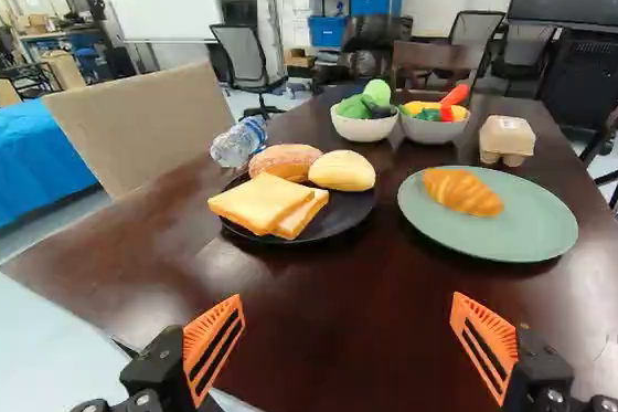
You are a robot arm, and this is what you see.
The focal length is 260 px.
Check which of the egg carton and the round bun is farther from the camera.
Probably the egg carton.
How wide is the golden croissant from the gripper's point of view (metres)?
It's about 0.067 metres across.
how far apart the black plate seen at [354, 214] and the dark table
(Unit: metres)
Around 0.147 metres, point to point.
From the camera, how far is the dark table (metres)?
0.298 metres.
